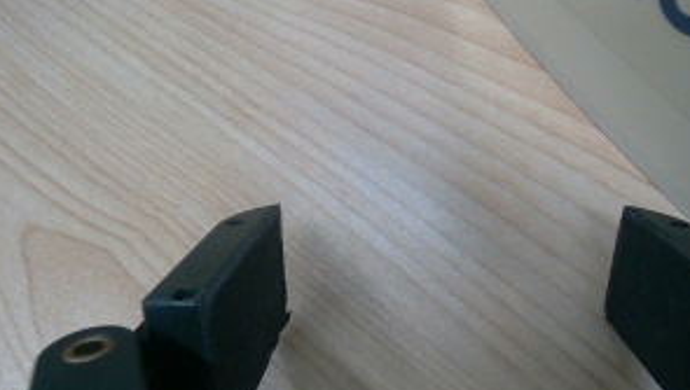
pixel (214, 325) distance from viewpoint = 7 centimeters
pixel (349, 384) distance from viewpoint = 10 centimeters
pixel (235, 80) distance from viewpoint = 15 centimeters
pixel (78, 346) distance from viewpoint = 7 centimeters
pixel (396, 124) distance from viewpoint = 13 centimeters
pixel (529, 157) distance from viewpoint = 12 centimeters
